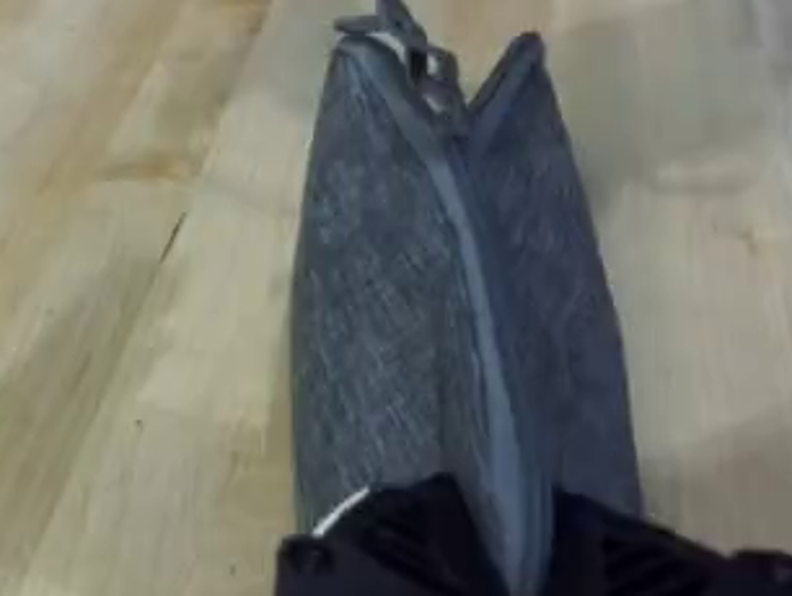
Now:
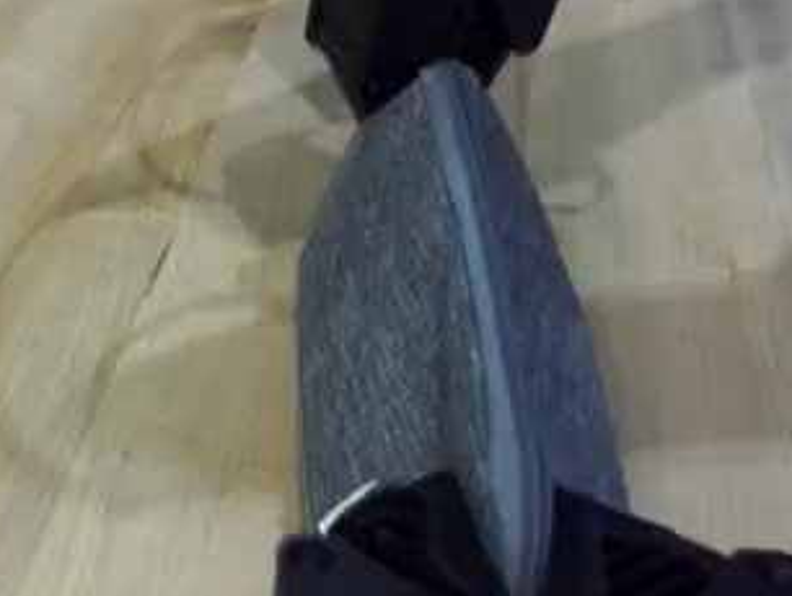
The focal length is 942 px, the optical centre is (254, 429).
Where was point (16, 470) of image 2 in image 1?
[32, 436]
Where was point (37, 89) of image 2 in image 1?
[53, 59]
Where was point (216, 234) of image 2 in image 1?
[231, 205]
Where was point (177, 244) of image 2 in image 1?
[191, 215]
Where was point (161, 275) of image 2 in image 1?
[177, 245]
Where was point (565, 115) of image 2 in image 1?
[584, 87]
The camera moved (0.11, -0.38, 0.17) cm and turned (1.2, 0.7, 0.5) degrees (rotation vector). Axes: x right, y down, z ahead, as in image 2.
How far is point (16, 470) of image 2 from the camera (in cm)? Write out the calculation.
In image 1: (32, 436)
Lens distortion: small
Without the rotation = (32, 436) rotated by (-1.2, -0.7, -0.5) degrees = (20, 458)
Shift in y = 458 - 470 = -12 px
Pixels from centre = 458 - 429 = 29 px
Depth = (focal length × move down - pixels from centre × move ahead) / shift = (942 × (-0.38) - 29 × 0.17) / (-12) = (-357.96 - 4.93) / (-12) = -362.89 / (-12) = 30.2 cm
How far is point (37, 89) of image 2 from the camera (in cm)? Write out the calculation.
In image 1: (53, 59)
Lens distortion: small
Without the rotation = (53, 59) rotated by (-1.2, -0.7, -0.5) degrees = (39, 82)
Shift in y = 82 - 89 = -7 px, too small to triangulate
Estimated depth ≈ 46.6 cm
